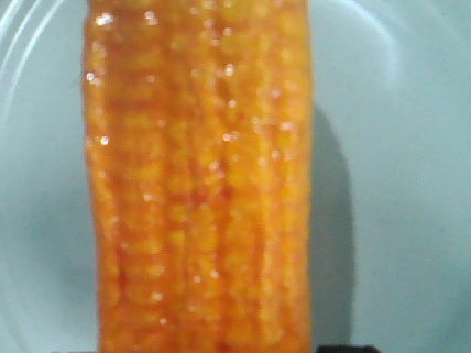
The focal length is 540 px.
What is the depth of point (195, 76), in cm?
8.9
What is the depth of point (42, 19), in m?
0.162
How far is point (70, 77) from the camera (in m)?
0.165
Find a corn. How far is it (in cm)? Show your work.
Pixel: (197, 77)
Opposite edges: (98, 256), (306, 256)
Apparent size = 306 - 98 = 208 px
True size ≈ 3.7 cm
Depth = focal length * true size / apparent size = 540 * 3.7 / 208 = 9.6 cm
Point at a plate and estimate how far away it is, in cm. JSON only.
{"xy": [435, 218], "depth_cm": 13.9}
